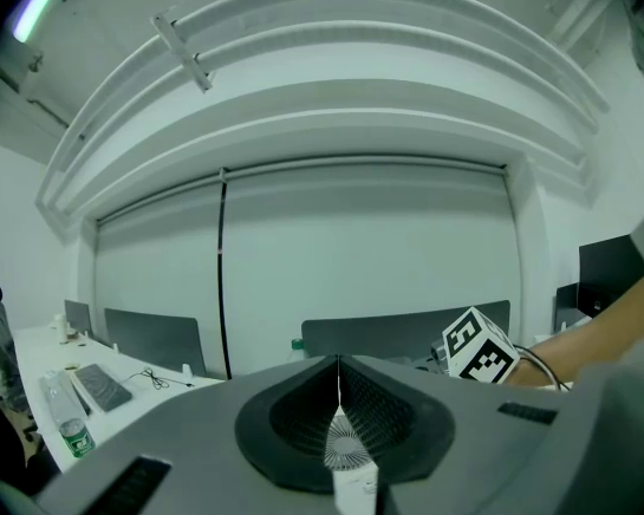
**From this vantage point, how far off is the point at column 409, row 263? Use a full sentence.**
The z-distance from the camera to the point at column 409, row 263 is 31.3 inches.

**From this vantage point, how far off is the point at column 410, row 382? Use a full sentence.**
The z-distance from the camera to the point at column 410, row 382 is 2.3 inches.

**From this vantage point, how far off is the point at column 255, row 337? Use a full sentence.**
The z-distance from the camera to the point at column 255, row 337 is 33.1 inches.

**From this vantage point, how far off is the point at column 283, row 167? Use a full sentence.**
The z-distance from the camera to the point at column 283, row 167 is 35.9 inches.

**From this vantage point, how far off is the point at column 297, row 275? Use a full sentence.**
The z-distance from the camera to the point at column 297, row 275 is 33.6 inches.

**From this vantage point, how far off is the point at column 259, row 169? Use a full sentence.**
The z-distance from the camera to the point at column 259, row 169 is 36.5 inches.

